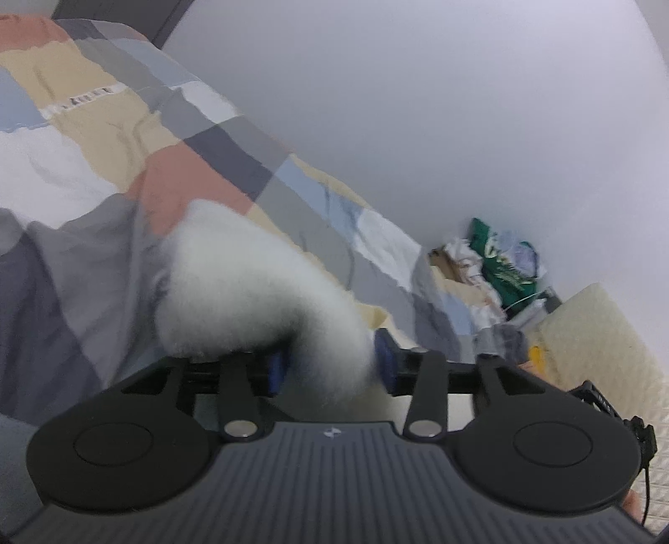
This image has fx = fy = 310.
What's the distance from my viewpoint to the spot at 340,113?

Around 116.8 cm.

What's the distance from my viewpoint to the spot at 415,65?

Around 104.1 cm.

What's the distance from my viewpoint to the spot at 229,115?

Around 73.4 cm.

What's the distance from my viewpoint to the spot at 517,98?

Around 105.7 cm.

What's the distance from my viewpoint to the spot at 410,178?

Around 130.3 cm.

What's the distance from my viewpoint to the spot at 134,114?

Around 44.3 cm.

